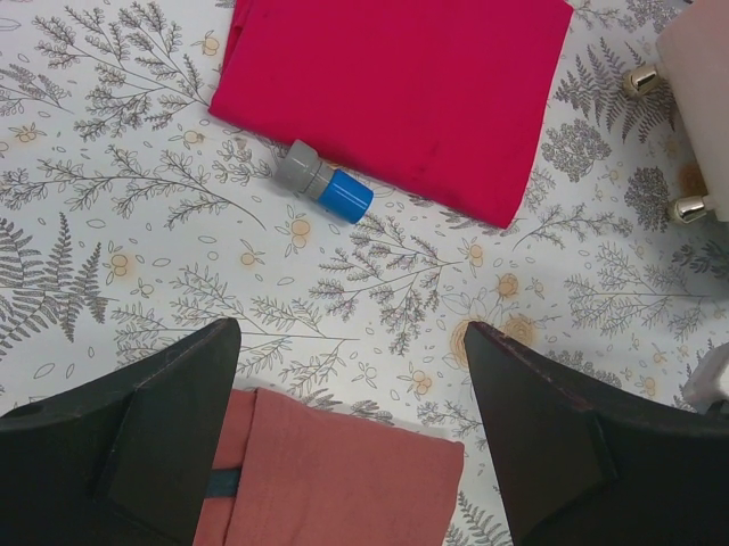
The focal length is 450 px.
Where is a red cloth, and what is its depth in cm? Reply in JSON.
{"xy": [418, 93], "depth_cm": 33.0}
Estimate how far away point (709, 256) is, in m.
0.424
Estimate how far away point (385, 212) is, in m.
0.332
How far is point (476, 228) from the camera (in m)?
0.353
